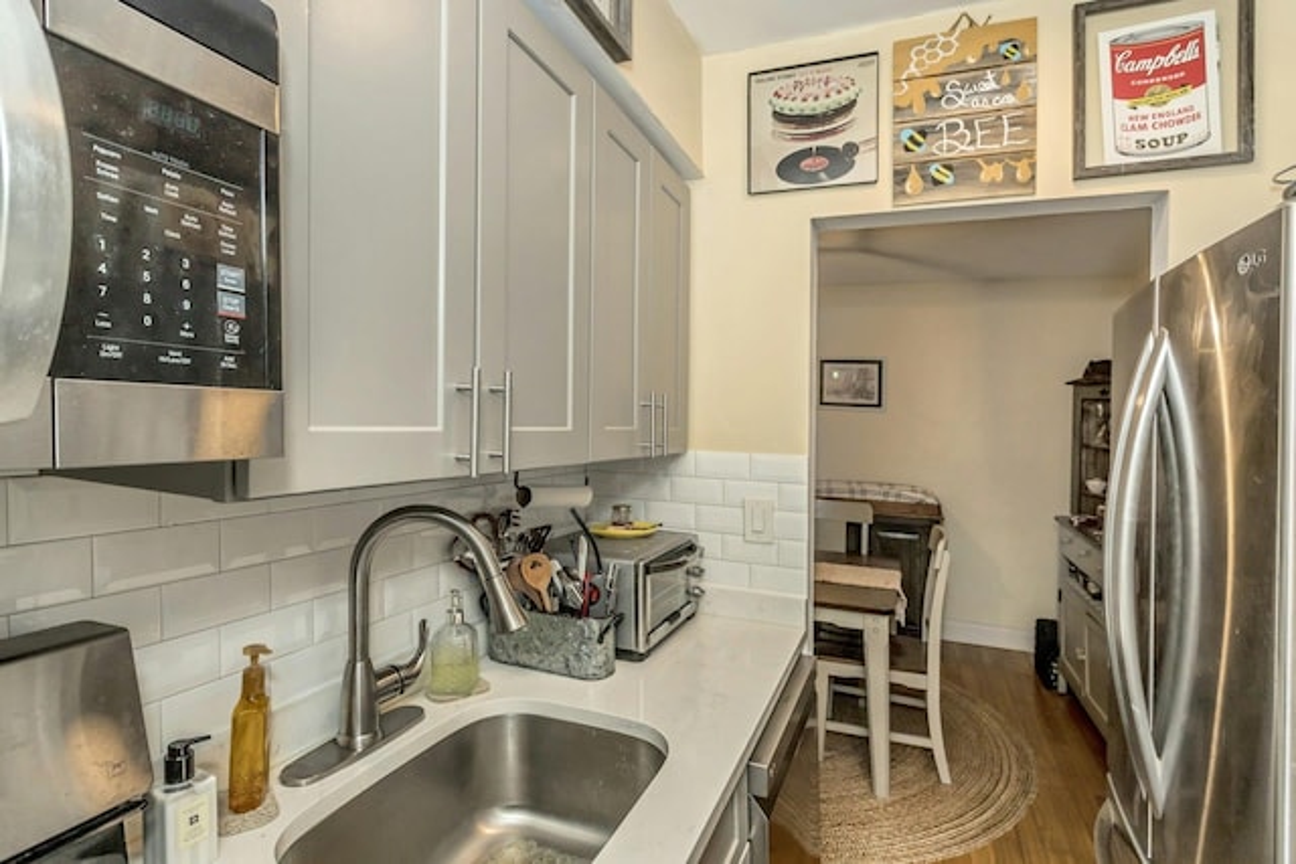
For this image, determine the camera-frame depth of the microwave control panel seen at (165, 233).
About 27.5 in.
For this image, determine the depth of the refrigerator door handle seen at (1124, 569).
About 51.3 in.
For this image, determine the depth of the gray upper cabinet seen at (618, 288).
About 61.0 in.
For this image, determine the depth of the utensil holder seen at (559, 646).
About 59.4 in.
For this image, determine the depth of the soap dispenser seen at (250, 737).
About 41.6 in.
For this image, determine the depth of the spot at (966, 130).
About 68.0 in.
